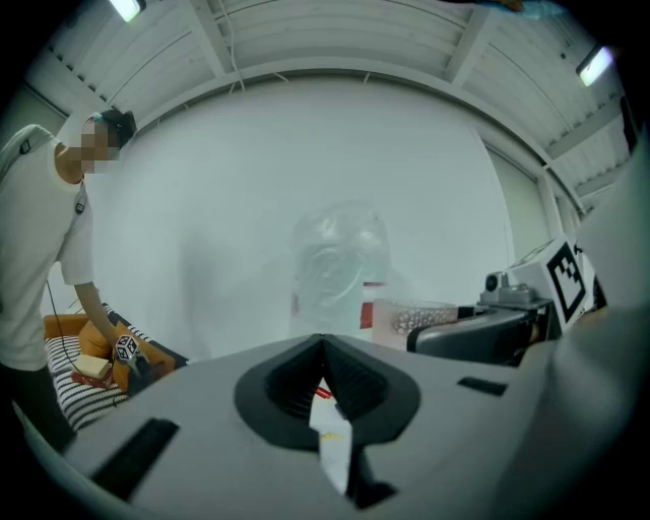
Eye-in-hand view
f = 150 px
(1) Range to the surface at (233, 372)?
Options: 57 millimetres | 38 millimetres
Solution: 57 millimetres
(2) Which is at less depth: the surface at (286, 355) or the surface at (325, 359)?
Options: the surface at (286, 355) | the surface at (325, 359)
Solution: the surface at (286, 355)
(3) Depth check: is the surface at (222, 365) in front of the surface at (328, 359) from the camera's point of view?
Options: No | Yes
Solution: Yes
